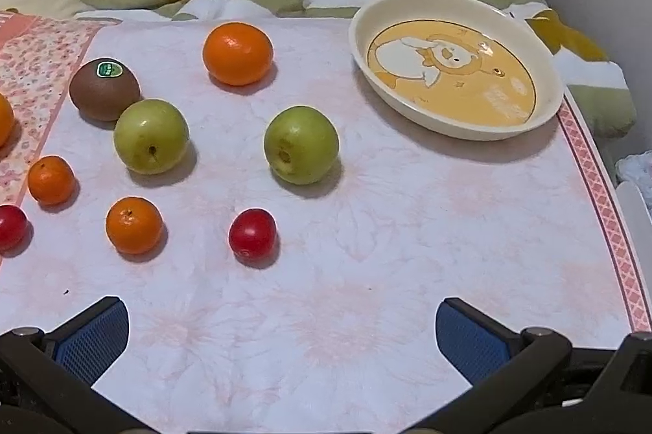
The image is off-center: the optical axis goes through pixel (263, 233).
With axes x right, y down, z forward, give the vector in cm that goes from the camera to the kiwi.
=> (-13.8, -8.1, 36.0)
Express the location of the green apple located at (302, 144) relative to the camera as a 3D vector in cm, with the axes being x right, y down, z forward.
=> (1.5, -2.9, 31.4)
